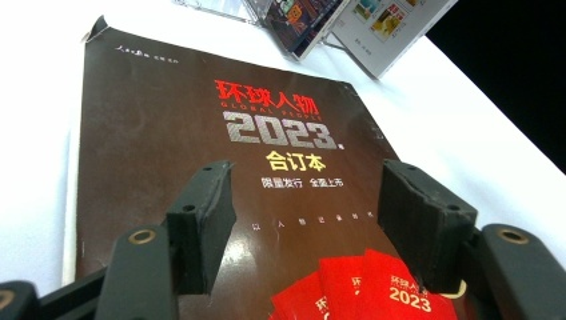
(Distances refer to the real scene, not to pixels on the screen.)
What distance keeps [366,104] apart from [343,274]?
177 millimetres

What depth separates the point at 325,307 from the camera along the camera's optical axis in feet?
0.404

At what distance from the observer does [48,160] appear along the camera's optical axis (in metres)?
0.108

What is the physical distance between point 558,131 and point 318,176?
0.743 meters

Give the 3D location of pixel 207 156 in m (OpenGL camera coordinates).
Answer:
(-0.037, 0.002, -0.143)

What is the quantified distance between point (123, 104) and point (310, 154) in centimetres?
10.6

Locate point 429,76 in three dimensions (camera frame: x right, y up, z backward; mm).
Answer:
(224, 128, -440)

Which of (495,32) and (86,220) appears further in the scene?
(495,32)

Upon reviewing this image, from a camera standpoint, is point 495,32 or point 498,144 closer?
point 498,144

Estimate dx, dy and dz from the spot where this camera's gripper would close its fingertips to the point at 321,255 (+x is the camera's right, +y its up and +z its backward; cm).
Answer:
(0.9, -3.8, -2.5)

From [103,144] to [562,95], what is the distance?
0.854 m

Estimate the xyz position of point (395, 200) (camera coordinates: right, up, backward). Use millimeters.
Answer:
(35, -12, -89)

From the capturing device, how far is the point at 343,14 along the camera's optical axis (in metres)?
0.332

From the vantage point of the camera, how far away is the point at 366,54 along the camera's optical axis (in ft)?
1.044

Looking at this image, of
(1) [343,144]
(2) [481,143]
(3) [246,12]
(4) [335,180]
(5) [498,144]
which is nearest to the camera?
(4) [335,180]

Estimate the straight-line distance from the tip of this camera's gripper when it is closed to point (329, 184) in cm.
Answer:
6.3

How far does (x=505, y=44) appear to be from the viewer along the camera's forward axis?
0.670m

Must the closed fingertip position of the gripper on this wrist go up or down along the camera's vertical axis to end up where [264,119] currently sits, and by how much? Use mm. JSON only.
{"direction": "up", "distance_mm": 33}

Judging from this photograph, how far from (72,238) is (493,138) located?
1.572 feet

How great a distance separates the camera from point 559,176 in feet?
1.455

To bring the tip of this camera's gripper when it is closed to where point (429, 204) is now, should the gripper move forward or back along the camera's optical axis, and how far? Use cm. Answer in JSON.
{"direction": "back", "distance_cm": 4.1}

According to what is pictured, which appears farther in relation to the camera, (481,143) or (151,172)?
(481,143)

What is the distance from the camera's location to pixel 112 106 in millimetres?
134

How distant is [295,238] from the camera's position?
0.453 ft

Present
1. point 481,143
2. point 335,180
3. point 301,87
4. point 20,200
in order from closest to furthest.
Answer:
point 20,200, point 335,180, point 301,87, point 481,143

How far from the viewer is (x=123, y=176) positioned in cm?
11.6
